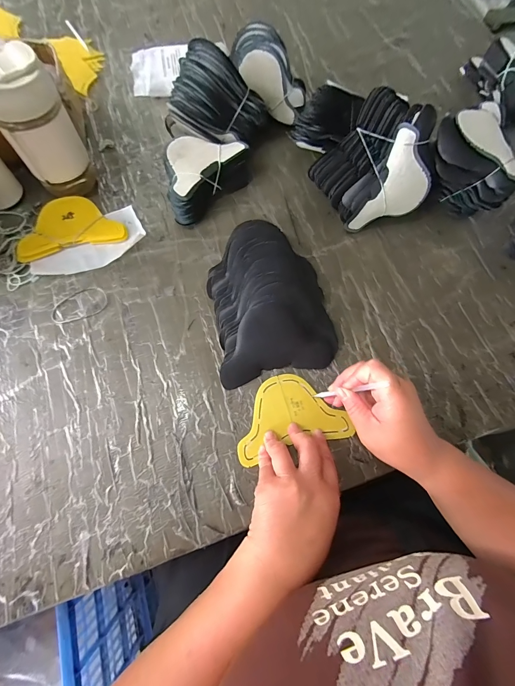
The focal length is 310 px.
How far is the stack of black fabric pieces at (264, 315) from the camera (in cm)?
39.2
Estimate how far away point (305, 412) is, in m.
0.365
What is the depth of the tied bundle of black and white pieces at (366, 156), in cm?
43.7
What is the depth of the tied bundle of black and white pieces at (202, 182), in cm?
46.4
